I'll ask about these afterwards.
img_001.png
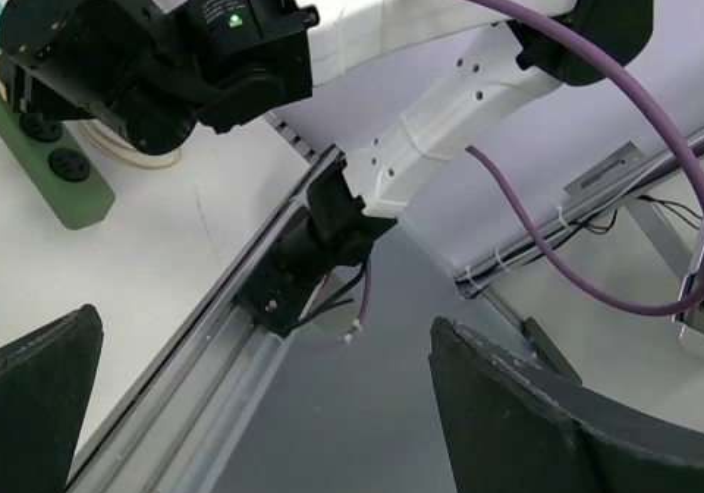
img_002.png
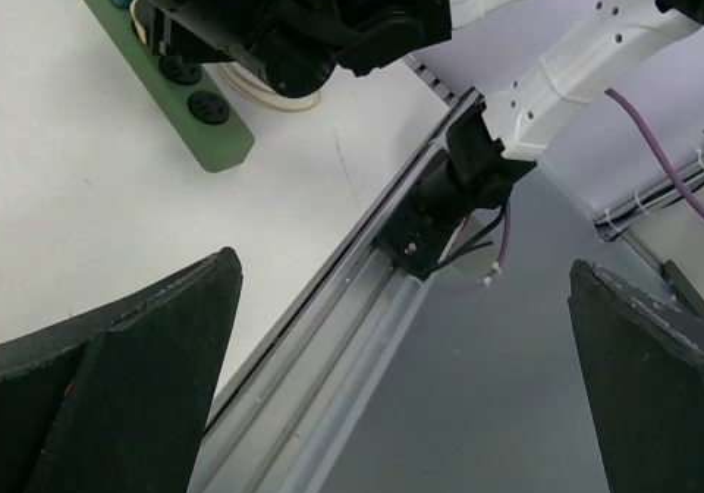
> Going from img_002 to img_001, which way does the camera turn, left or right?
right
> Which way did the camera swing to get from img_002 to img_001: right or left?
right
